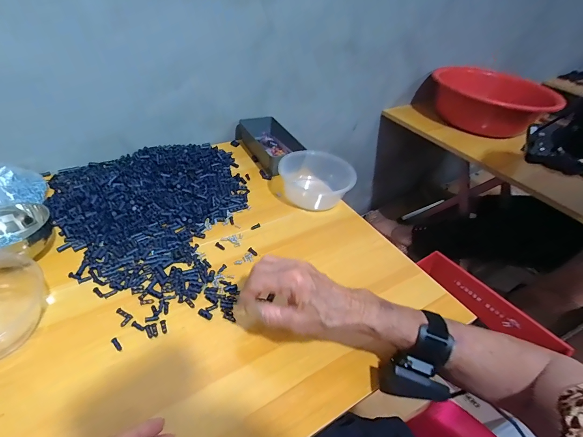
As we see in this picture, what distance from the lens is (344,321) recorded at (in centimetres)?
33.2

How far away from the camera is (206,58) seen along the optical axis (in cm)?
64.4

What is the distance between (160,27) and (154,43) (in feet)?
0.11

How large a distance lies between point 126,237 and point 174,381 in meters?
0.24

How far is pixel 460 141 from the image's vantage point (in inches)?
40.69

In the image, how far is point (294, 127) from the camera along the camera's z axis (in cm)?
87.7

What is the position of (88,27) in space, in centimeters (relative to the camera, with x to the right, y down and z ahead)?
(-38.0, -35.7, 55.8)

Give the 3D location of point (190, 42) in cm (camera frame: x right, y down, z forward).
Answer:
(-20.7, -35.8, 62.0)

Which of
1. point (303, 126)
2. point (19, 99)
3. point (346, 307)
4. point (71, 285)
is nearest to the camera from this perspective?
point (346, 307)

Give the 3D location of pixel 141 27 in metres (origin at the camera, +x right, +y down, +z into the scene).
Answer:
(-0.294, -0.371, 0.588)

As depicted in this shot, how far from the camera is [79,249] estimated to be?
44.1cm

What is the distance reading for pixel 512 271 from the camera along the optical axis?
3.647 feet

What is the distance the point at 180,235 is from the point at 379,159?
1.41 meters

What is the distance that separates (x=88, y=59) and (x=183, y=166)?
0.897 ft

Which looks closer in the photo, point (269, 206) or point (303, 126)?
point (269, 206)

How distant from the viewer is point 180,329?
0.38m

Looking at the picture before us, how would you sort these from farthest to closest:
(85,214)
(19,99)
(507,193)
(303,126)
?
(507,193) → (303,126) → (19,99) → (85,214)

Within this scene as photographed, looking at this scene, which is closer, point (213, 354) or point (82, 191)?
point (213, 354)

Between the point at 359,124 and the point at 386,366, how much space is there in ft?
2.60

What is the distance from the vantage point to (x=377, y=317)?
339 mm

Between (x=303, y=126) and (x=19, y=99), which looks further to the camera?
(x=303, y=126)

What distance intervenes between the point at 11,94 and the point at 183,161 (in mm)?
319

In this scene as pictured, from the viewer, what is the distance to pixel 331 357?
382 mm
